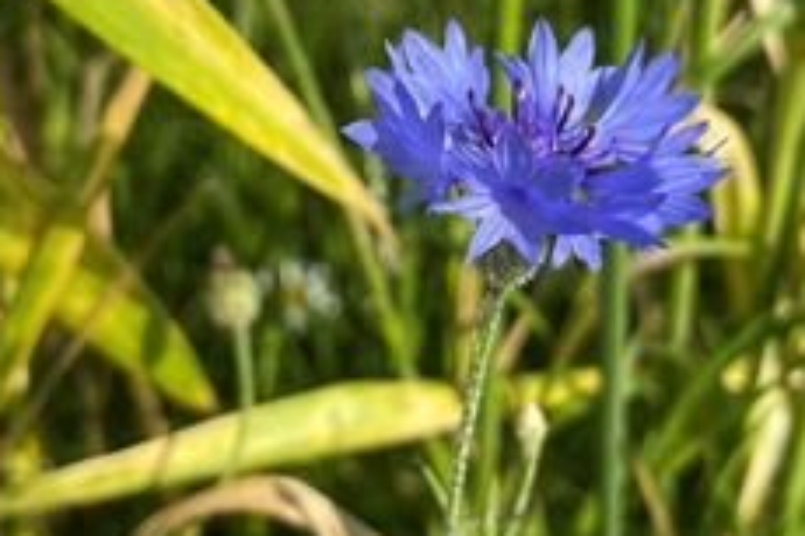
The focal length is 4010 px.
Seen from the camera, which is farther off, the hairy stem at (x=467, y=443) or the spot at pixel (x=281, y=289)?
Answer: The spot at pixel (x=281, y=289), it's more distant.
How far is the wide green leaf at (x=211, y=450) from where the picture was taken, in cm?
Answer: The camera is 53.1 centimetres from the wide green leaf at (x=211, y=450).
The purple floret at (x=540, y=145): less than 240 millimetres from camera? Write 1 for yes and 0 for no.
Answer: 0
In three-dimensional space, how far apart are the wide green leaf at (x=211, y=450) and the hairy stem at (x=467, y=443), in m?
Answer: They're about 0.104 metres apart.
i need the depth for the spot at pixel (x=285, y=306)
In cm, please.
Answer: Around 60.1 centimetres.
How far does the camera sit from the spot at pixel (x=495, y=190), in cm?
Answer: 40.5 centimetres.
